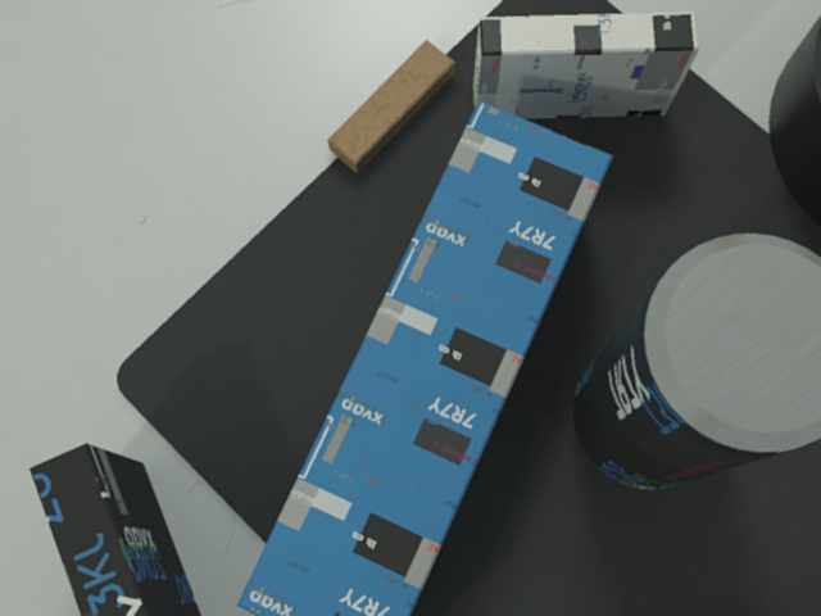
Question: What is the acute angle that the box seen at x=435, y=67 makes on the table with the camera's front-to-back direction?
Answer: 46°

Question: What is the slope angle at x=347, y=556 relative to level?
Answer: 0°

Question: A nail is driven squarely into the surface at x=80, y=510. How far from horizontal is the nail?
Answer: 90°

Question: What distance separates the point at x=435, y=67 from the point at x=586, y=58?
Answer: 6.6 cm

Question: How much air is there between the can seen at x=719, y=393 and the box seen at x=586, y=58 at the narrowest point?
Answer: 9.0 cm

